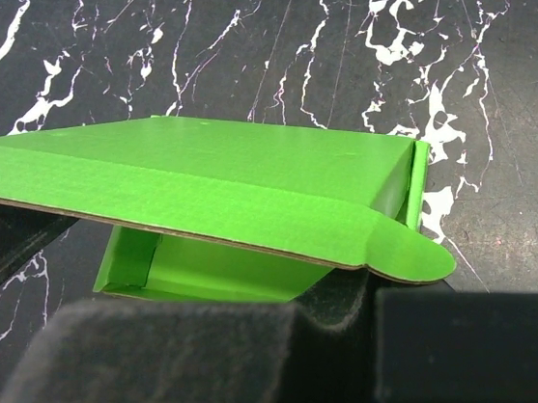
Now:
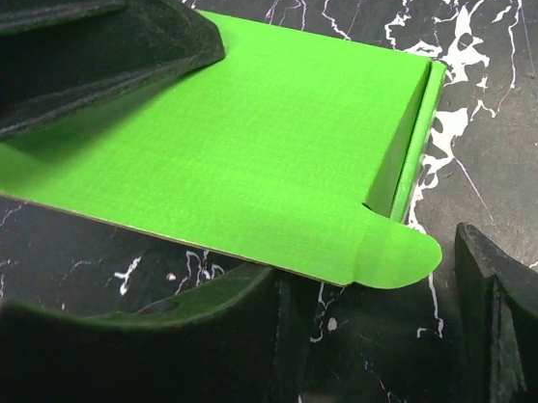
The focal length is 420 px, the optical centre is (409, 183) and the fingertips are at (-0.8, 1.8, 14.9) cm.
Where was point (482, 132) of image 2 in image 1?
[468, 208]
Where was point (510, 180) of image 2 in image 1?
[501, 252]
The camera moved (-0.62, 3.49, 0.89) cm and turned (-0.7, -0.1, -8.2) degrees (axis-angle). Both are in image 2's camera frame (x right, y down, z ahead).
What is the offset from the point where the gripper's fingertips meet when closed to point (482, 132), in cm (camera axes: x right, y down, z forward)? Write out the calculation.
In image 1: (468, 208)
Lens distortion: small
Corrected for the turn = (468, 208) rotated by (0.7, 0.1, 8.2) degrees = (465, 211)
Shift in y = 211 - 132 = 79 px
Pixels from centre = 211 - 183 = 28 px
Depth = (focal length * move down - pixels from centre * move ahead) / shift = (420 * 3.49 - 28 * 0.89) / 79 = (1465.8 - 24.92) / 79 = 1440.88 / 79 = 18.2 cm
Right of the camera = (x - centre x) * depth / focal length = (482 - 409) * 18.2 / 420 = 3.2 cm
Down from the camera = (y - centre y) * depth / focal length = (132 - 183) * 18.2 / 420 = -2.2 cm
From the fingertips = (right, down, depth) - fingertips = (3.2, -2.2, 18.2) - (-0.8, 1.8, 14.9) = (4.0, -4.0, 3.3) cm
Between the fingers? no
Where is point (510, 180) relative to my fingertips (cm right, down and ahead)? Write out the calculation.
In image 1: (501, 252)
Lens distortion: small
Corrected for the turn = (501, 252) rotated by (0.7, 0.1, 8.2) degrees = (491, 259)
Shift in y = 259 - 180 = 79 px
Pixels from centre = 259 - 183 = 76 px
Depth = (focal length * move down - pixels from centre * move ahead) / shift = (420 * 3.49 - 76 * 0.89) / 79 = (1465.8 - 67.64) / 79 = 1398.16 / 79 = 17.7 cm
Right of the camera = (x - centre x) * depth / focal length = (510 - 409) * 17.7 / 420 = 4.3 cm
Down from the camera = (y - centre y) * depth / focal length = (180 - 183) * 17.7 / 420 = -0.1 cm
From the fingertips = (right, down, depth) - fingertips = (4.3, -0.1, 17.7) - (-0.8, 1.8, 14.9) = (5.1, -1.9, 2.8) cm
Between the fingers? no
